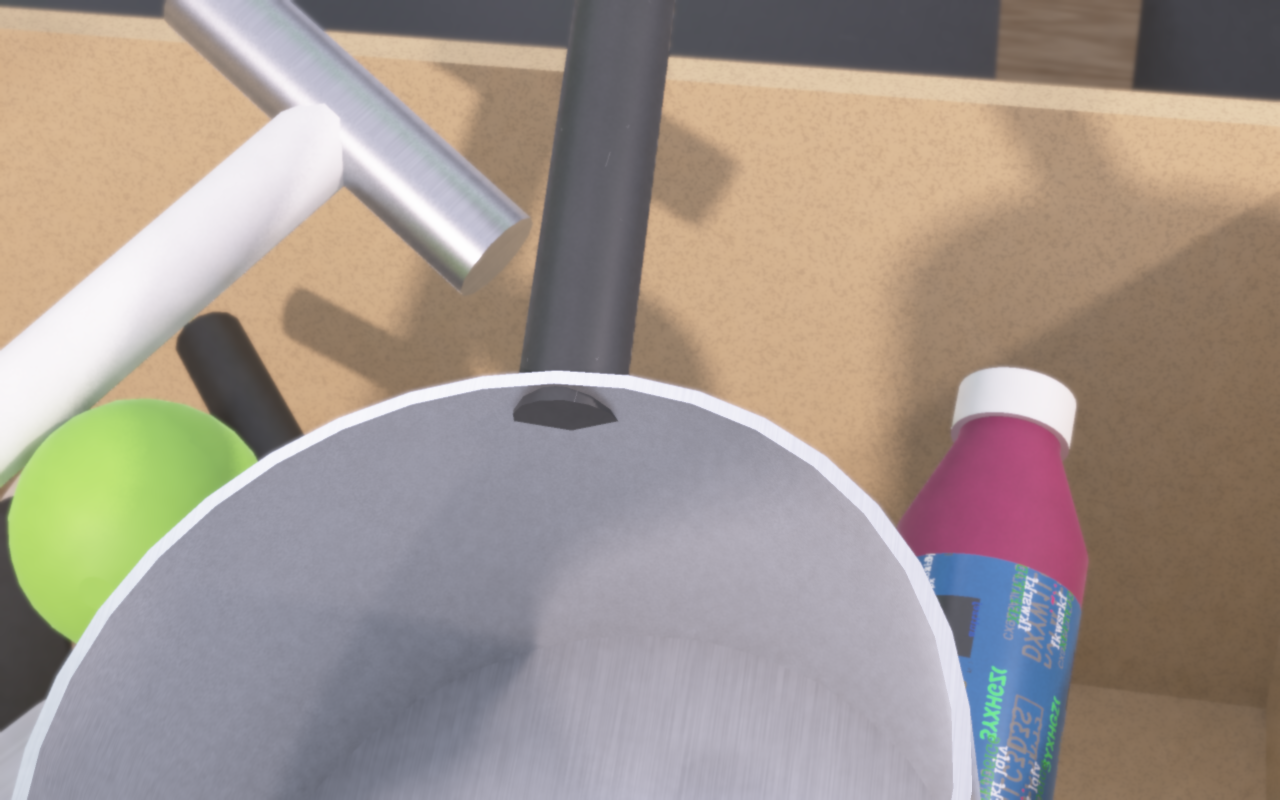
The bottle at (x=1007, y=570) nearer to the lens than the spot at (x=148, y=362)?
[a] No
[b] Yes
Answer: b
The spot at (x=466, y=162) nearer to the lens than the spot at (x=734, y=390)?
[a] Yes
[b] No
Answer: a
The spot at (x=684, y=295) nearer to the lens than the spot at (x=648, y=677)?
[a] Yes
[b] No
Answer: b
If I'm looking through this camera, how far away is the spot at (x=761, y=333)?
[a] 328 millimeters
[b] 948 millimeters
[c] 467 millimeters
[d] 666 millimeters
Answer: d
